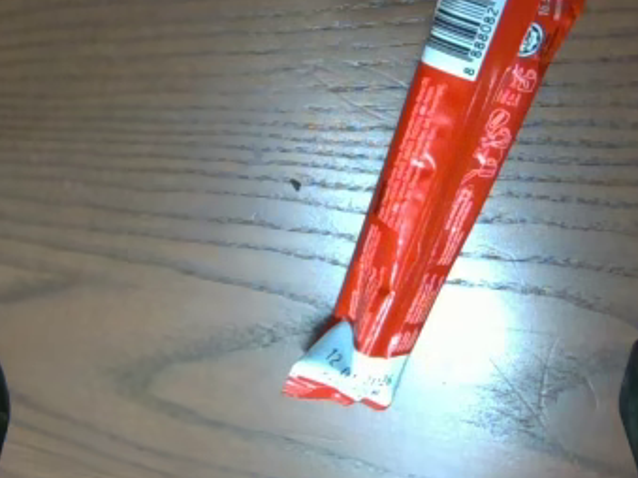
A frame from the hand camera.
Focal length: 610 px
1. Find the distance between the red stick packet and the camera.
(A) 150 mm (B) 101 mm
(A) 150 mm
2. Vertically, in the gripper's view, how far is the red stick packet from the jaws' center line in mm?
up by 12 mm
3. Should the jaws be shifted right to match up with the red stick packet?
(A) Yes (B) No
(A) Yes
